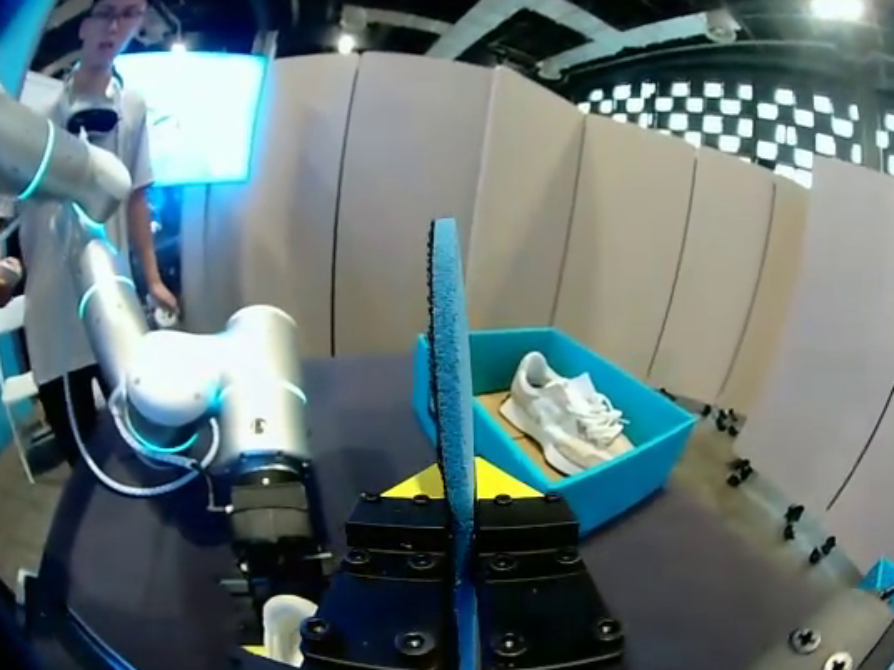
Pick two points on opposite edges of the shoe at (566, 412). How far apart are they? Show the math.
True size ≈ 12.4 cm
Endpoints: (537, 442), (592, 388)
Apparent size = √((592 − 537)² + (442 − 388)²) = 77 px
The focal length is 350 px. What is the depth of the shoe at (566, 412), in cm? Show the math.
Distance = focal length × true size / apparent size = 350 × 12.4 / 77 = 56.4 cm
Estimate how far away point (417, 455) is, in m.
0.51
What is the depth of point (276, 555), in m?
0.19
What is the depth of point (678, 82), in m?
3.39
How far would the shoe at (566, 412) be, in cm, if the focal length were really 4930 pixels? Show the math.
Distance = focal length × true size / apparent size = 4930 × 12.4 / 77 = 793.9 cm
